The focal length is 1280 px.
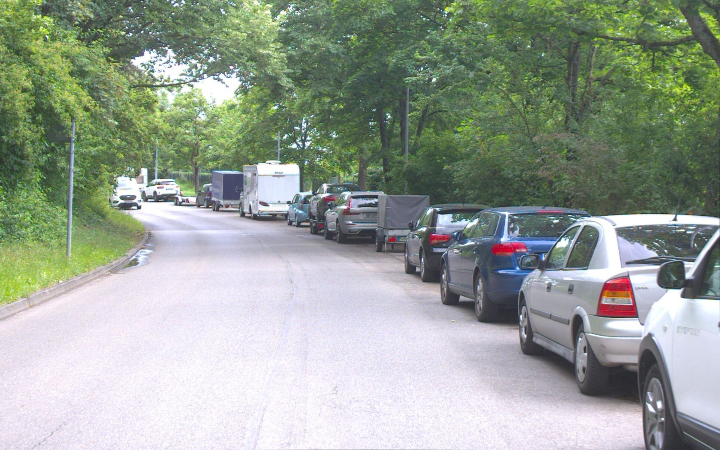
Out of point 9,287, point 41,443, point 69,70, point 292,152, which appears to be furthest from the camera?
point 292,152

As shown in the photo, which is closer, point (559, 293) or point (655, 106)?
point (559, 293)

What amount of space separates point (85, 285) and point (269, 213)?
139ft

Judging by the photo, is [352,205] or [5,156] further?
[352,205]

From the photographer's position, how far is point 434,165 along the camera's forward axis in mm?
40585

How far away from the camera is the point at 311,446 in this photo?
8.17 meters

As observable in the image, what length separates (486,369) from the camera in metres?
11.9

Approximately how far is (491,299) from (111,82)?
15.7 meters

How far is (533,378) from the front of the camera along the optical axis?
36.9ft

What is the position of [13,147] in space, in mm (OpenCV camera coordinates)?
(-6061, -1284, 22651)

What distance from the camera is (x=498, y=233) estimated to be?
15773 mm

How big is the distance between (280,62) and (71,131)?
13.0 m

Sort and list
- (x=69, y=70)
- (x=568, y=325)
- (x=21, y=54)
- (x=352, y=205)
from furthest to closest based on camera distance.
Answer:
(x=352, y=205), (x=69, y=70), (x=21, y=54), (x=568, y=325)

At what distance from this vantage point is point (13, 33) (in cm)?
2134

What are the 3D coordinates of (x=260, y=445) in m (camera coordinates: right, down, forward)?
(-0.61, 1.42, 8.13)

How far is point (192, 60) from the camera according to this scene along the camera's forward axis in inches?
1831

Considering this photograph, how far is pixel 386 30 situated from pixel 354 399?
2940 centimetres

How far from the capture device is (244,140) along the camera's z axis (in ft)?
256

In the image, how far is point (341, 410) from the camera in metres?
9.40

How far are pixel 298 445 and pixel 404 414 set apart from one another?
146 cm

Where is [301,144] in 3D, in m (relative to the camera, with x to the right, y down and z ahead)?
(-3.40, -4.53, 77.66)

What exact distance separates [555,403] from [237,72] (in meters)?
35.8

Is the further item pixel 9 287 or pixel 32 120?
pixel 32 120
